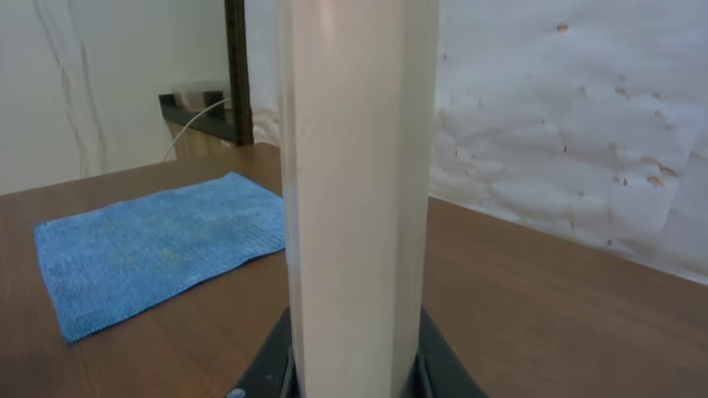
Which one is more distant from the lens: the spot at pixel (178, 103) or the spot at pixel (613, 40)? the spot at pixel (178, 103)
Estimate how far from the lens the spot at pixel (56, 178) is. 145.0 cm
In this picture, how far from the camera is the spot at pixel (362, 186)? 6.0 cm
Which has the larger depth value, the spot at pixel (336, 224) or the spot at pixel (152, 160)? the spot at pixel (152, 160)
